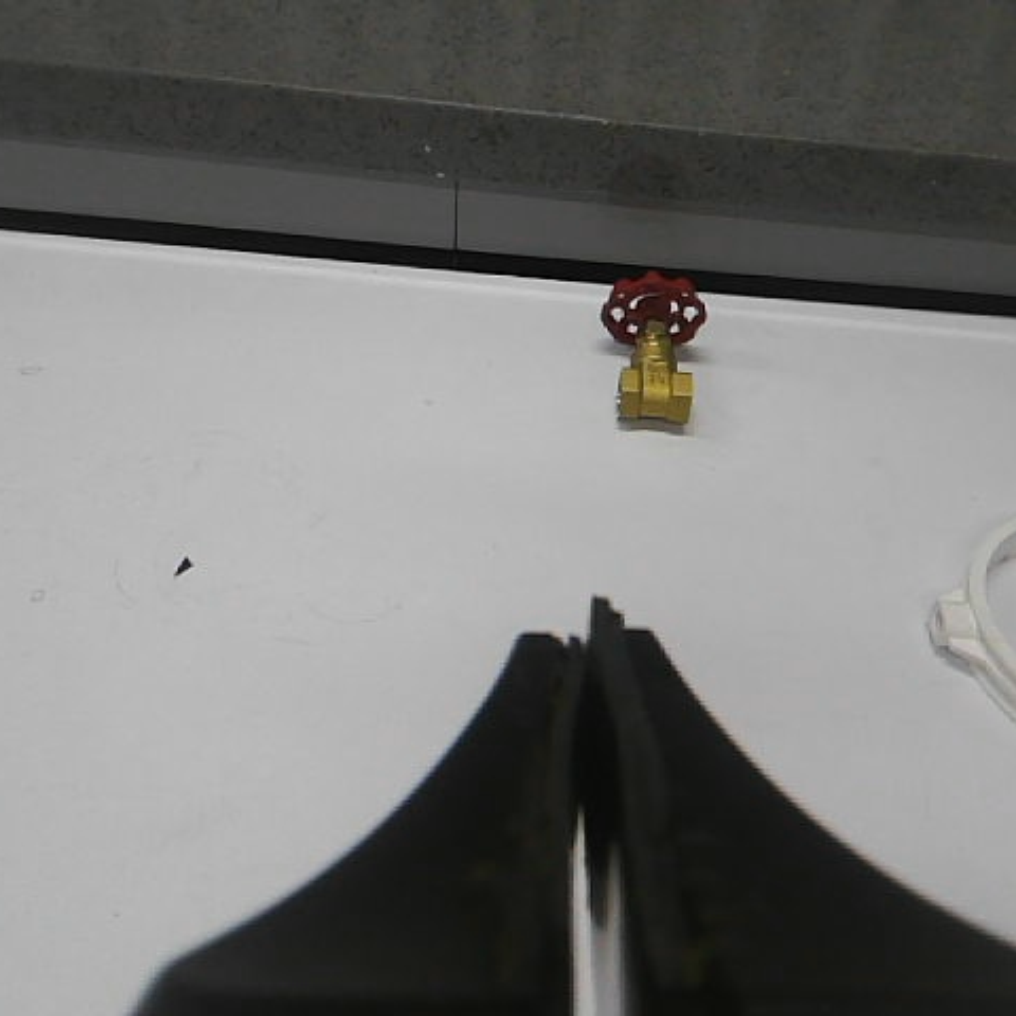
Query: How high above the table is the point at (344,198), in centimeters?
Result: ~3.6cm
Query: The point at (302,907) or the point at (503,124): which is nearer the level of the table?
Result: The point at (503,124)
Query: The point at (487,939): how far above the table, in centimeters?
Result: ~25.4cm
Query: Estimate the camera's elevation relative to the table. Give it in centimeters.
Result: ~31.8cm
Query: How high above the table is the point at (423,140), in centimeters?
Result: ~7.6cm
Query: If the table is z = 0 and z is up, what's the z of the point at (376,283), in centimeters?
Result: ~0.0cm
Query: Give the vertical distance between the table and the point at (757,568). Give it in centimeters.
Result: ~0.0cm
